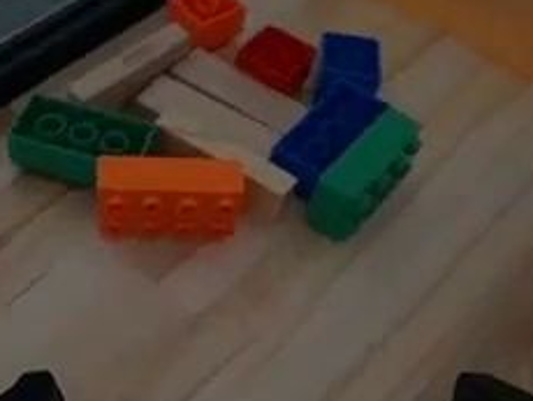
For a two-finger grasp, how wide is the orange brick at (168, 195)? Roughly is fine. Use a full sentence.
In reality, the orange brick at (168, 195) is 3 centimeters wide.
length the orange brick at (168, 195) please
Roughly is fine. Use a full sentence.
Physically, the orange brick at (168, 195) is about 6 centimeters in length.
Let me check the distance from the green brick at (66, 135) to the orange brick at (168, 195). Roughly is fine. Use a full sentence.
The estimated distance from the orange brick at (168, 195) to the green brick at (66, 135) is 7 centimeters.
